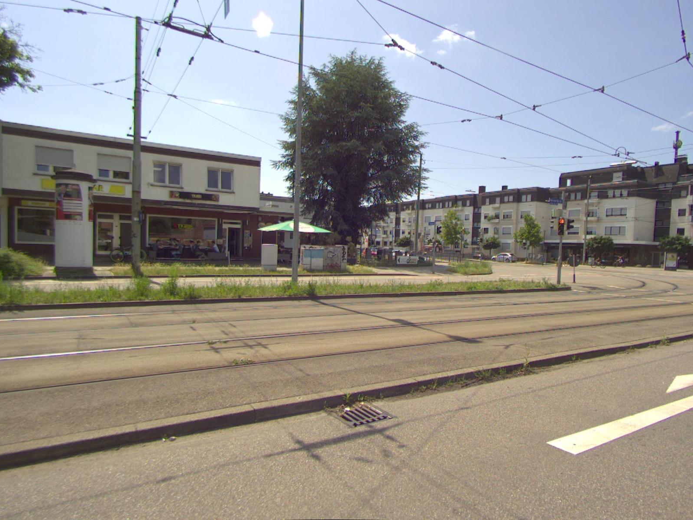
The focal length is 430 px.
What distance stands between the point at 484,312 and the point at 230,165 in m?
22.1

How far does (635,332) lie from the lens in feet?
26.5

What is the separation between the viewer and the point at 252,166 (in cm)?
2870

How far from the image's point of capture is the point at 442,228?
79.7 m

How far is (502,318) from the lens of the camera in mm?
9305

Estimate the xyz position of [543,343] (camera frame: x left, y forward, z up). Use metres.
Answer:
(-3.10, 6.78, -1.27)

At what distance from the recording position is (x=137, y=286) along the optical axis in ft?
32.9

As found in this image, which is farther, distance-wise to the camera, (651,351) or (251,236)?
(251,236)

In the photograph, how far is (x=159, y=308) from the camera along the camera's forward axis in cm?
875

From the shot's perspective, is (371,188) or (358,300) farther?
(371,188)

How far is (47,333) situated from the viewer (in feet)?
20.3

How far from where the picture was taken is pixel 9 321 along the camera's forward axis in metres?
6.80

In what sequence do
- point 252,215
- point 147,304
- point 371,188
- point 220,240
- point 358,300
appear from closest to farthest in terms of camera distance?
point 147,304, point 358,300, point 220,240, point 252,215, point 371,188

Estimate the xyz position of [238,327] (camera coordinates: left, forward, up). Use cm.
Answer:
(183, 712, -109)

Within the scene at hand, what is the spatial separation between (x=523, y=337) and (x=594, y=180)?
74096 millimetres

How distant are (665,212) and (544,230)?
56.5ft

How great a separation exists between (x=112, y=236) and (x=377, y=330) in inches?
985

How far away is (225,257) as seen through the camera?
28.0 m

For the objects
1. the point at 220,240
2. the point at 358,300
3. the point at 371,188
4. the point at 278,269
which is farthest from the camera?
the point at 371,188

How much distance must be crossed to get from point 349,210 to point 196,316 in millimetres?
32241

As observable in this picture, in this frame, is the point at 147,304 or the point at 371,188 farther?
the point at 371,188

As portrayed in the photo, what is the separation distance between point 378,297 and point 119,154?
20089 millimetres

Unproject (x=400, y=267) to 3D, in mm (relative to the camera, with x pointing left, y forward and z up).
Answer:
(-3551, 28226, -483)
